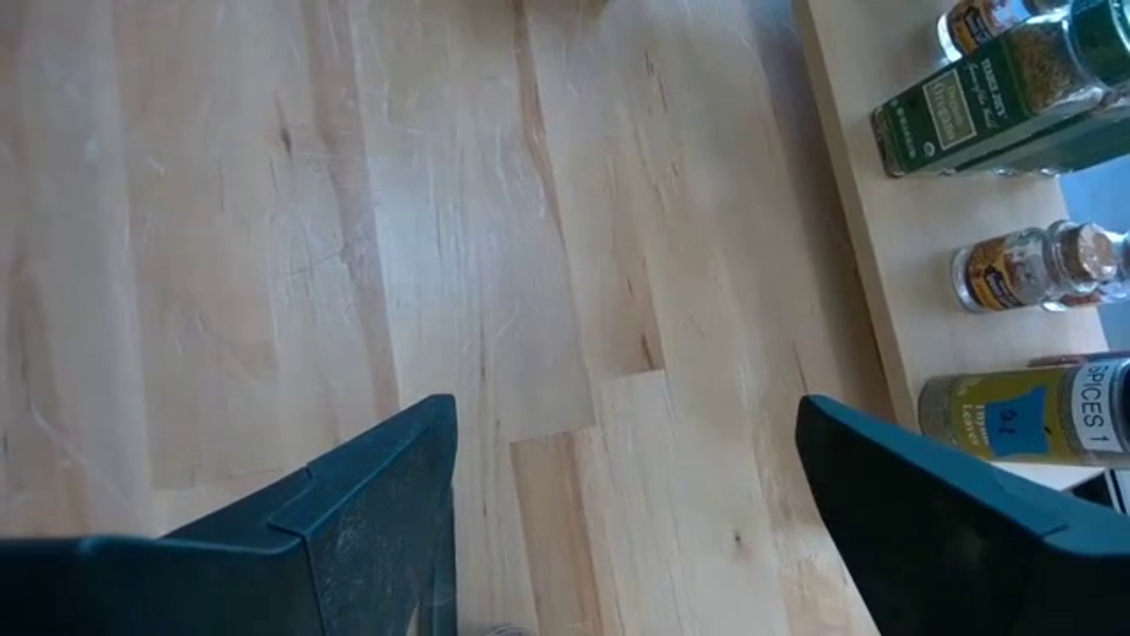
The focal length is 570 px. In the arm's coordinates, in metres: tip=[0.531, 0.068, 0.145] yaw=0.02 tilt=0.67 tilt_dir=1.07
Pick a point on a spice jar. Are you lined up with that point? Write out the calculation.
Spice jar: pixel (1033, 265)
Going straight down, the gripper lands at: (470, 430)
Offset right in the image ≈ 0.271 m
Offset up in the image ≈ 0.083 m
Image right, in the arm's axes = (cos(yaw), sin(yaw)) = (cos(0.02), sin(0.02)) = (1.000, 0.020)
Image up, in the arm's axes = (-sin(yaw), cos(yaw)) = (-0.020, 1.000)
Move = offset right · image right + offset up · image up = 0.271 · (1.000, 0.020) + 0.083 · (-0.020, 1.000) = (0.269, 0.088) m
Target = tip + move = (0.531, 0.068) + (0.269, 0.088) = (0.800, 0.156) m
Length of the move = √(0.269² + 0.088²) = 0.283 m
Lined up (within 0.02 m)? 0.283 ≥ 0.02, so no
